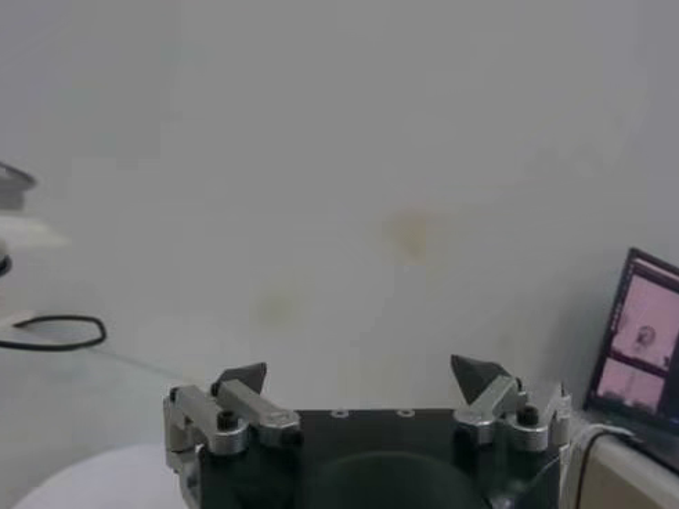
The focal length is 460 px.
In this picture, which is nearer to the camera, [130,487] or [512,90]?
[130,487]

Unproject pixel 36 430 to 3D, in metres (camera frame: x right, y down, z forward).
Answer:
(-0.281, 0.164, 0.422)

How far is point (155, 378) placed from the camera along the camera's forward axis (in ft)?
2.072

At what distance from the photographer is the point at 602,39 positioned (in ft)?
2.490

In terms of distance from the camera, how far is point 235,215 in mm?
682

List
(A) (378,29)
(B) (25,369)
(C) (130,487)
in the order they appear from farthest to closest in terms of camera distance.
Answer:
1. (A) (378,29)
2. (B) (25,369)
3. (C) (130,487)

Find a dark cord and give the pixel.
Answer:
(28, 332)

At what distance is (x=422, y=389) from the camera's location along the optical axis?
750mm

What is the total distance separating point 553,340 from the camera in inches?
30.72

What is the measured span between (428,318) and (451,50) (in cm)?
42.7

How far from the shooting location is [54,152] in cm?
62.2

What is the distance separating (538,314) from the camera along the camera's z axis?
2.536 feet

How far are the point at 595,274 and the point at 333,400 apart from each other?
495 mm

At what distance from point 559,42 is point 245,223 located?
0.588 meters

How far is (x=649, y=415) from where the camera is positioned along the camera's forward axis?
691 millimetres

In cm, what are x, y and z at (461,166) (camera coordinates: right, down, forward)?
(19.5, -14.1, 73.5)

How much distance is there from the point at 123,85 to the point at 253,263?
0.307 metres

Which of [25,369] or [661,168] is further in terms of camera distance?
[661,168]
